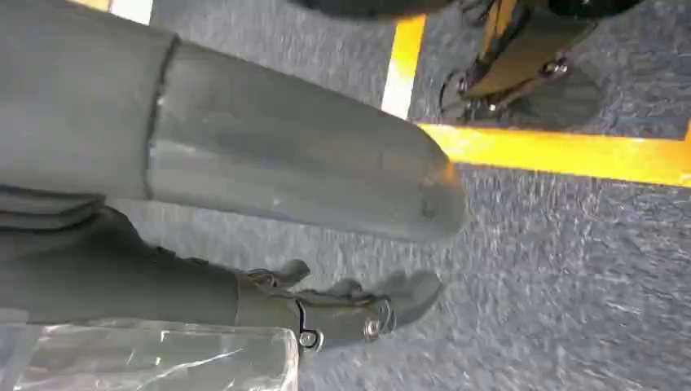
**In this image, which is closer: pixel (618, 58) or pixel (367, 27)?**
Pixel (618, 58).

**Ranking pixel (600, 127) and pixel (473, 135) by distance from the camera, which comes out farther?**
Pixel (473, 135).

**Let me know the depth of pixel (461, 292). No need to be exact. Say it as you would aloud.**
Fifty-six centimetres.

